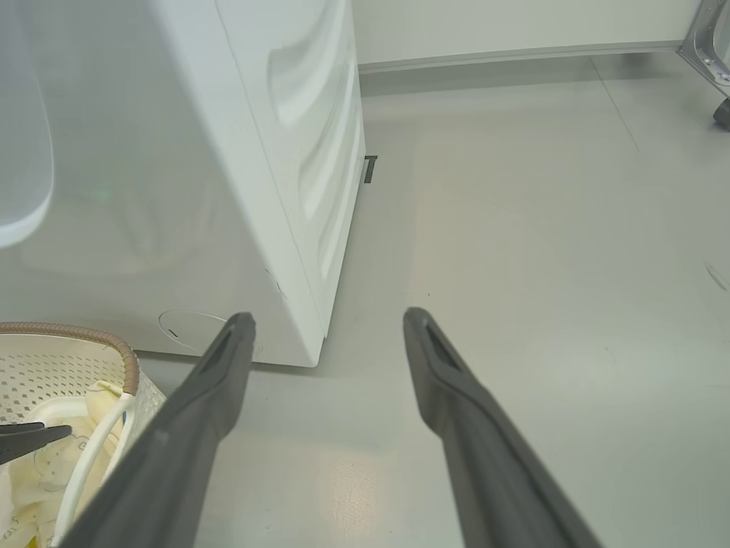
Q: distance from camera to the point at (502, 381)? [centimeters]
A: approximately 42.7 centimeters
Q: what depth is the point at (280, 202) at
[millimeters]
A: approximately 290 millimeters
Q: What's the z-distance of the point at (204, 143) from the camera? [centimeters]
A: approximately 19.7 centimeters
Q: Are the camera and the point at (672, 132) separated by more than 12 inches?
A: yes
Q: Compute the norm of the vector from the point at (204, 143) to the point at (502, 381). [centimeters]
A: approximately 38.0 centimeters
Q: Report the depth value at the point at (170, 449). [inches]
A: approximately 2.5 inches
